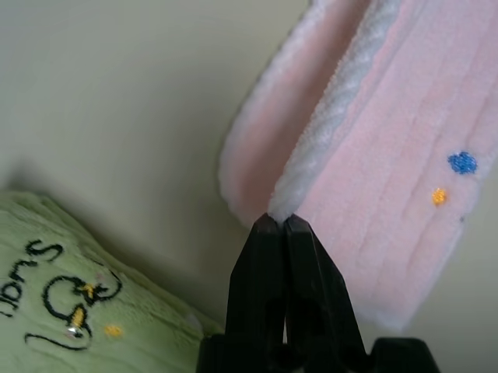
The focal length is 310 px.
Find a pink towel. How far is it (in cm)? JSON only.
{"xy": [379, 155], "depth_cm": 15.8}
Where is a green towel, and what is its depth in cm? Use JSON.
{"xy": [80, 312], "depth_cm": 14.9}
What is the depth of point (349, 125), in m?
0.156
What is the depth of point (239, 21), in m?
0.174
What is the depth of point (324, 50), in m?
0.165
